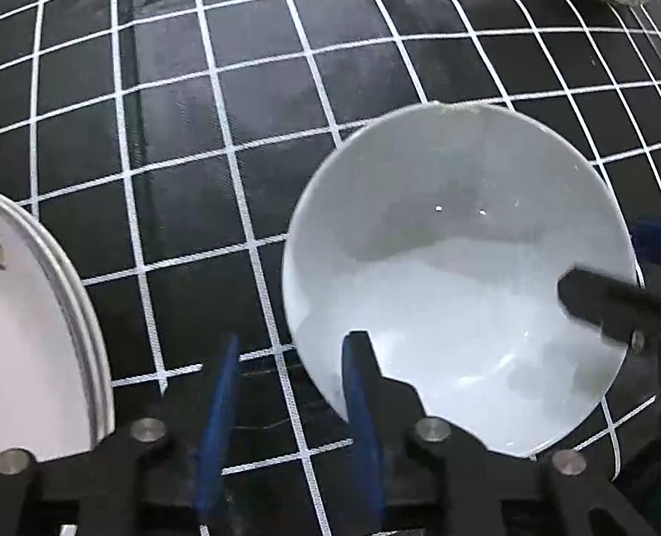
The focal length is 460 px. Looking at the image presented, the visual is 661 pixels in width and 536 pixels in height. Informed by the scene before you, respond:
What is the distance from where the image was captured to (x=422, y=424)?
8.2cm

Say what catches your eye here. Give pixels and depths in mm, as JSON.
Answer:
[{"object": "black grid tablecloth", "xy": [206, 37], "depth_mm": 214}, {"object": "white bowl", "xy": [452, 275], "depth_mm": 163}]

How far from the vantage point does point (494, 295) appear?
163 mm

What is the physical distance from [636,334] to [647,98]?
24.4cm

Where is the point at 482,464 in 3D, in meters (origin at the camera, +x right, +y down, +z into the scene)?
(0.027, 0.035, 0.072)

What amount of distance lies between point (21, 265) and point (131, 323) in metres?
0.055

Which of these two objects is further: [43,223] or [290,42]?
[290,42]

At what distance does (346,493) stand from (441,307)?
9.0cm

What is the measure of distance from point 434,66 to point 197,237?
0.153 metres

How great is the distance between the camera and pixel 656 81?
0.255 m

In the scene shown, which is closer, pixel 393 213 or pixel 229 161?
pixel 393 213

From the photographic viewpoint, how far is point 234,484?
17.5 cm

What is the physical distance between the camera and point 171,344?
0.602 ft

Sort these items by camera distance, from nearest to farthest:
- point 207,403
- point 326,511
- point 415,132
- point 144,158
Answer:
1. point 207,403
2. point 415,132
3. point 326,511
4. point 144,158

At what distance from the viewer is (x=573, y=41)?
0.814 ft

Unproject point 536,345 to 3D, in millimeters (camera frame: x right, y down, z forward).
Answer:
(77, 30, 157)

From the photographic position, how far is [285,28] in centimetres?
22.0

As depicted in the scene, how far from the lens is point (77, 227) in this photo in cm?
18.7
